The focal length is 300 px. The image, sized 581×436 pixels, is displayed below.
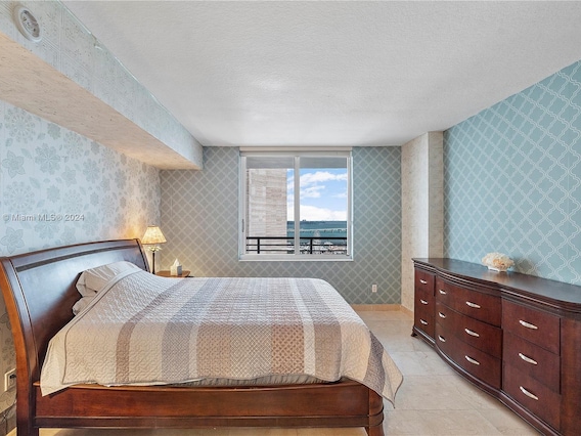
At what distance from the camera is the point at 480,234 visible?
123 inches

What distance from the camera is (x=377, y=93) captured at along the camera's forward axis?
2583 millimetres

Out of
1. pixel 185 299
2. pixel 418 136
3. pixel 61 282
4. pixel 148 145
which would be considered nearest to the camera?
pixel 61 282

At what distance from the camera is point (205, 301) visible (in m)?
2.36

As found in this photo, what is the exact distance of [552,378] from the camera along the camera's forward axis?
1841mm

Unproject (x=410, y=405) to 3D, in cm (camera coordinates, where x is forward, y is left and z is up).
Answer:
(225, -90, -140)

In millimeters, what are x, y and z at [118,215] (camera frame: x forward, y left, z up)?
(3131, 1863, 28)

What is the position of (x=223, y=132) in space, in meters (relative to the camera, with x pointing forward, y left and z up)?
(3.69, 0.85, 1.07)

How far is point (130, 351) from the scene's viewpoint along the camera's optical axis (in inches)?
68.2

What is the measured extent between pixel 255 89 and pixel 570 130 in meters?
2.36

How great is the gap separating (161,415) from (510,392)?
7.77 ft

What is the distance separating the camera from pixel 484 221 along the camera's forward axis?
3.08 metres

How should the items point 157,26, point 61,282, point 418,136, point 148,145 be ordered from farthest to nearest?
point 418,136 > point 148,145 > point 61,282 > point 157,26

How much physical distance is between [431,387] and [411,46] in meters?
2.58

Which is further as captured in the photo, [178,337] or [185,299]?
[185,299]

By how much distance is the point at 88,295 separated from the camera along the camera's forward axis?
6.98 ft

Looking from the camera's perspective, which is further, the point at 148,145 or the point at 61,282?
the point at 148,145

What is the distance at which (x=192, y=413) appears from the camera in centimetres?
176

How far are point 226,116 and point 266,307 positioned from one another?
201cm

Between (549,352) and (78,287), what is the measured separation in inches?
124

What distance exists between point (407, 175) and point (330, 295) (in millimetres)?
2593

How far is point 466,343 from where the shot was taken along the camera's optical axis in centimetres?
255
